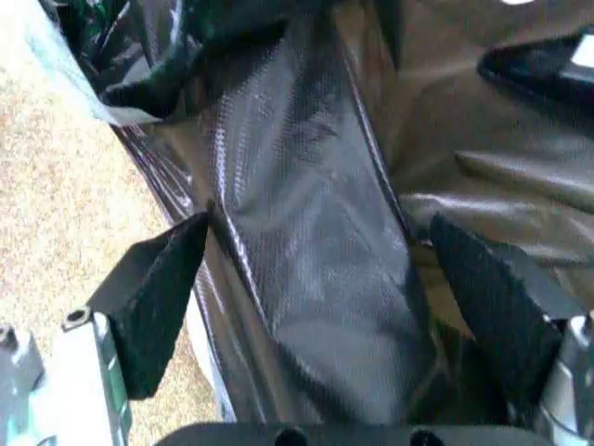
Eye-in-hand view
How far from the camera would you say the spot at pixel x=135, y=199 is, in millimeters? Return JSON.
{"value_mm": 322}

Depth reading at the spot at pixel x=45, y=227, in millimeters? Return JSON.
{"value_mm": 279}

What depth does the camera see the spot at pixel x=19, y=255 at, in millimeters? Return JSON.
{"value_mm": 265}

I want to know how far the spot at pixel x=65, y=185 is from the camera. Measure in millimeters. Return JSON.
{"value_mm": 296}

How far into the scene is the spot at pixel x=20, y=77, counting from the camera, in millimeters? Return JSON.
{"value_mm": 304}

